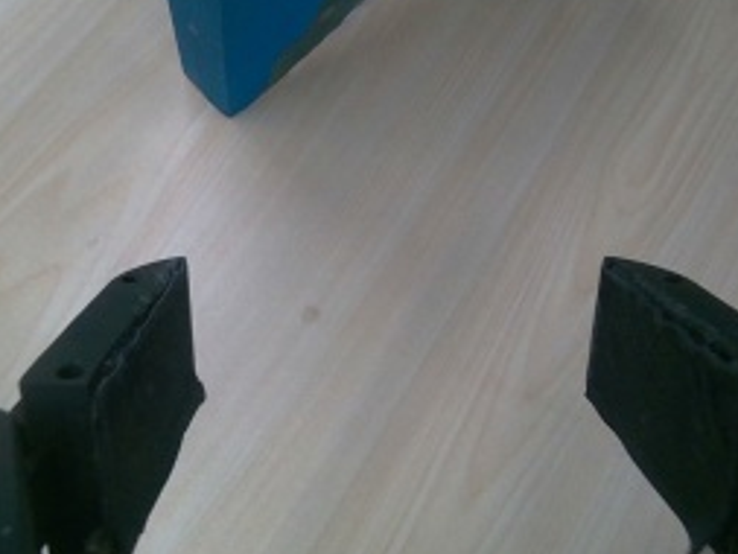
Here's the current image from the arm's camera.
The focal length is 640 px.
Which one is closer to the lens, the point at x=141, y=16 or the point at x=255, y=427, in this image? point at x=255, y=427
Where along the depth axis is the point at x=199, y=543, counting from the camera? Answer in mm. Just the number. 207
Work out whether the point at x=220, y=529 or the point at x=675, y=10 is the more distant one. point at x=675, y=10
What's the camera's distance to the point at x=24, y=284? Answer in mm. Just the number. 223
How far into the scene is the point at x=325, y=243, counting from the camera? Answer in mm. Just the number. 238
